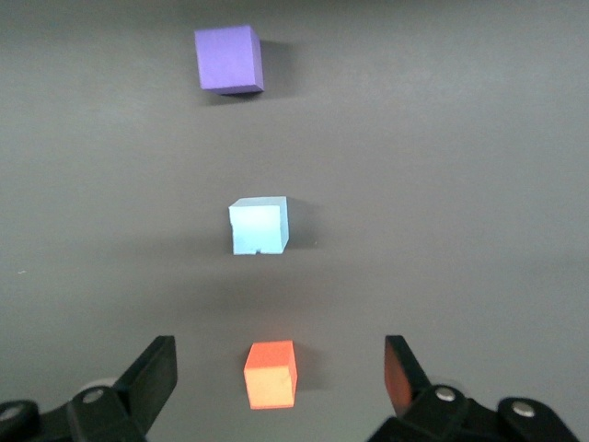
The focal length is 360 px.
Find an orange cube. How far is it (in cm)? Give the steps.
Location: (271, 372)
Endpoints: (269, 342), (272, 408)
Span in the image = √((272 - 269)² + (408 - 342)²) = 66 px
Actual span ≈ 8.7 cm
Depth = focal length × actual span / span in the image = 360 × 8.7 / 66 = 47.5 cm
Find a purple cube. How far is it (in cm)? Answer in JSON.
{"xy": [229, 60], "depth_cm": 38.0}
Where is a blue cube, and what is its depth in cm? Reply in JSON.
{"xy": [258, 226], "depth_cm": 41.8}
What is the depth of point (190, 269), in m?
0.507
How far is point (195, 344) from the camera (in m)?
0.536
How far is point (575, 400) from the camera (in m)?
0.513
